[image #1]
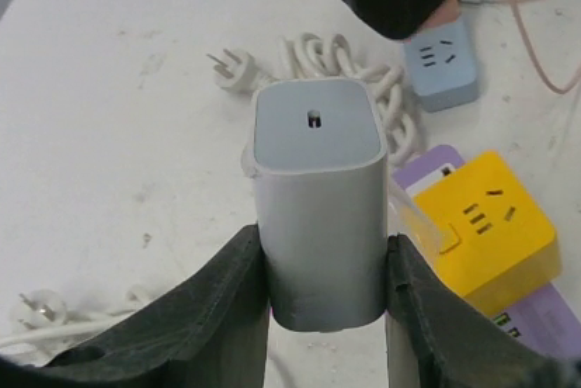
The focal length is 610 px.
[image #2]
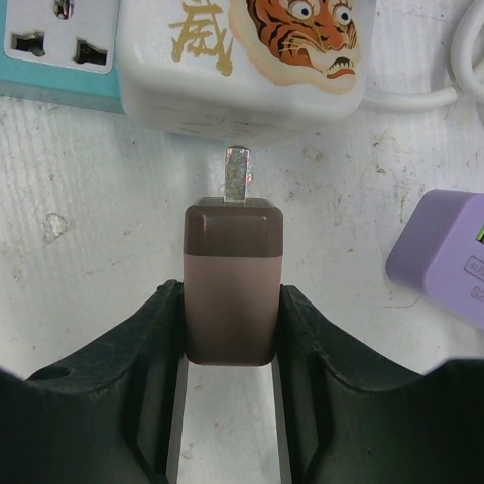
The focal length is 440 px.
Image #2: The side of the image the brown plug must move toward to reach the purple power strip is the right.
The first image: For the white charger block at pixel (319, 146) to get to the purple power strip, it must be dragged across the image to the right.
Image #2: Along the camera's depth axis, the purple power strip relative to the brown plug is farther.
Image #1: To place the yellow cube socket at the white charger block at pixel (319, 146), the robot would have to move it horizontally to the left in the image.
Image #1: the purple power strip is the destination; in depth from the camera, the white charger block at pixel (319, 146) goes farther
